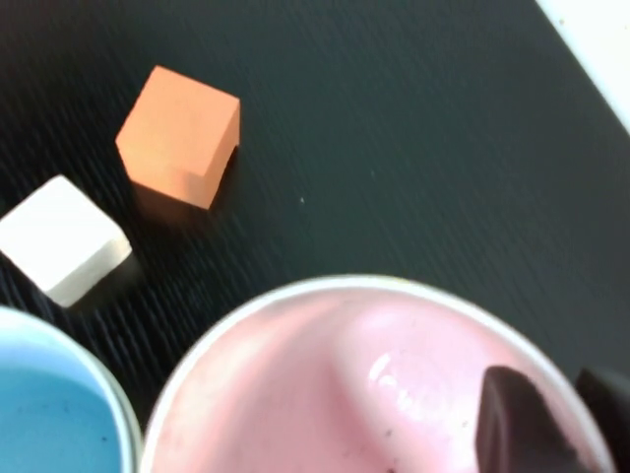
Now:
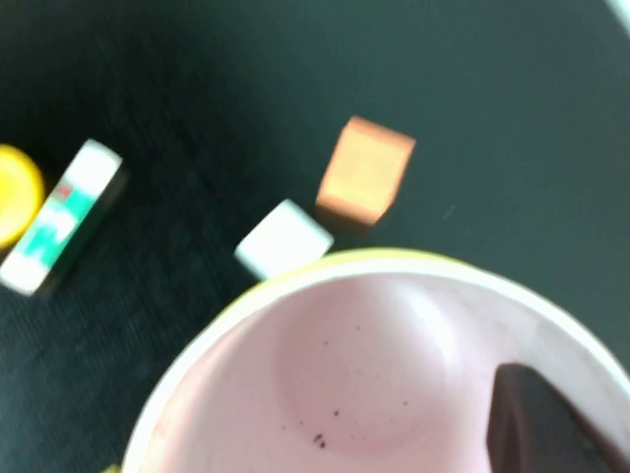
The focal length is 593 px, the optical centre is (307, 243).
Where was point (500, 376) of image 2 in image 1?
on the gripper
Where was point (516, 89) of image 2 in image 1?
[362, 85]
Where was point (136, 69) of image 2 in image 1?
out of view
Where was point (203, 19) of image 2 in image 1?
out of view
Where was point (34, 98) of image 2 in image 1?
out of view
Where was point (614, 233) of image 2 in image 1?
[486, 247]
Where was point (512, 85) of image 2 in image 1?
[358, 80]
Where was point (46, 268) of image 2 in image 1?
out of view
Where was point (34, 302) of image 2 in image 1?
out of view
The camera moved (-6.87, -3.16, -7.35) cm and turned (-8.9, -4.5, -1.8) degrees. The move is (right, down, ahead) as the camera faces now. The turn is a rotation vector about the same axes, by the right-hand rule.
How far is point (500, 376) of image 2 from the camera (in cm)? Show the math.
Same point in image 1: it moves with the camera, so can't triangulate
Estimated depth ≈ 11.0 cm
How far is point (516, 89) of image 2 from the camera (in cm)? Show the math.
Same point in image 1: (362, 85)
Lens distortion: small
Without the rotation = (362, 85) rotated by (8.9, 4.5, 1.8) degrees = (421, -19)
Parallax in y = -19 − 89 = -108 px
Pixels from centre = -19 − 243 = -262 px
Depth = (focal length × move down − pixels from centre × move ahead) ÷ parallax = (593 × (-3.16) − (-262) × (-7.35)) ÷ (-108) = (-1873.88 − 1925.7) ÷ (-108) = -3799.58 ÷ (-108) = 35.2 cm
